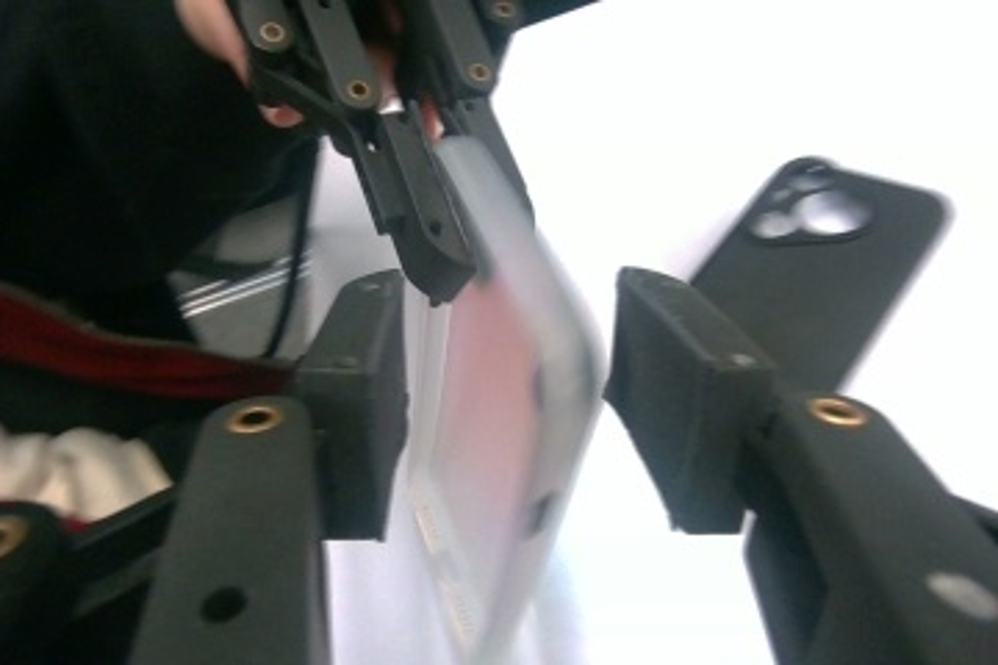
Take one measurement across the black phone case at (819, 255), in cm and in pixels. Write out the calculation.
True size ≈ 7.7 cm
Opposite edges: (748, 208), (893, 305)
Size in pixels = √((893 - 748)² + (305 - 208)²) = 174 px
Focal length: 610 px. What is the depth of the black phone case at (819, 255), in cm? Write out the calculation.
Depth = focal length · true size / size in pixels = 610 · 7.7 / 174 = 27.0 cm
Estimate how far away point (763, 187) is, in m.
0.300
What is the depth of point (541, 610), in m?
0.225
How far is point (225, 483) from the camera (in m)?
0.062
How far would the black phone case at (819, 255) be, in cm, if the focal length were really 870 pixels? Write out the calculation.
Depth = focal length · true size / size in pixels = 870 · 7.7 / 174 = 38.5 cm
